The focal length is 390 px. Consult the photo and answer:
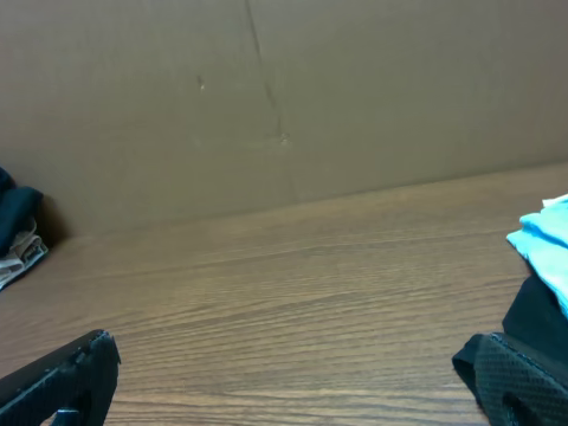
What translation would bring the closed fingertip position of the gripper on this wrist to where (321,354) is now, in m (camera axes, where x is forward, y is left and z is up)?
(0.247, -0.031, -0.092)

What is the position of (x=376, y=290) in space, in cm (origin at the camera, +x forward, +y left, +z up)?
(40.1, -9.8, -8.1)

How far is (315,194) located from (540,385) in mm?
578

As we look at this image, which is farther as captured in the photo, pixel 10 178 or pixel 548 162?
pixel 10 178

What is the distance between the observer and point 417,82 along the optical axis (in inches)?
20.95

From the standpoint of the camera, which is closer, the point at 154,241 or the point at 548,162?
the point at 548,162

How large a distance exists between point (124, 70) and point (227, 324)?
1.387ft

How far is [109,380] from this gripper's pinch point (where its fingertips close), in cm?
4.5

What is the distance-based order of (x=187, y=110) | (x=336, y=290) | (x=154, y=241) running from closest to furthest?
(x=336, y=290) < (x=187, y=110) < (x=154, y=241)

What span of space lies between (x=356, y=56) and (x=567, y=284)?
0.378 meters

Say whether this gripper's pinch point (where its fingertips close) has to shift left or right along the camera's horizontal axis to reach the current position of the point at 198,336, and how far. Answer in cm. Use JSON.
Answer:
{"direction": "left", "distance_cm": 9.3}

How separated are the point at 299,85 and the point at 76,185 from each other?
1.488 feet

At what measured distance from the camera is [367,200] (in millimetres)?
599

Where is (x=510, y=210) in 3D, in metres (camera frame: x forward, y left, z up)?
(0.470, -0.284, 0.004)

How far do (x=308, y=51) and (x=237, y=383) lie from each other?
0.431 meters

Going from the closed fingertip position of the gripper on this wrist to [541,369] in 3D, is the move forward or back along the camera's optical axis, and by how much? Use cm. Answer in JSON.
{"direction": "back", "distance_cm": 2.5}

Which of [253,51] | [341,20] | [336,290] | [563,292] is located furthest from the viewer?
[253,51]

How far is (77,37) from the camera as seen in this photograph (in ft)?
1.890

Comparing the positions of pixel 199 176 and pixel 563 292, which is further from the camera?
pixel 199 176

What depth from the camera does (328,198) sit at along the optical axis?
64.5 centimetres

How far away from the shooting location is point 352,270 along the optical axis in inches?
17.51

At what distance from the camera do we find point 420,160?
23.13 inches

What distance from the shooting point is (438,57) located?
513mm

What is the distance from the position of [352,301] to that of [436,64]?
348mm

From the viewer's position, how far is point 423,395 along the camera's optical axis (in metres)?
0.280

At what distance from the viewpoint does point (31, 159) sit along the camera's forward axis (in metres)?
0.701

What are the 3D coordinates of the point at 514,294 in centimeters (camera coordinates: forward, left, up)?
(34.5, -21.2, -7.5)
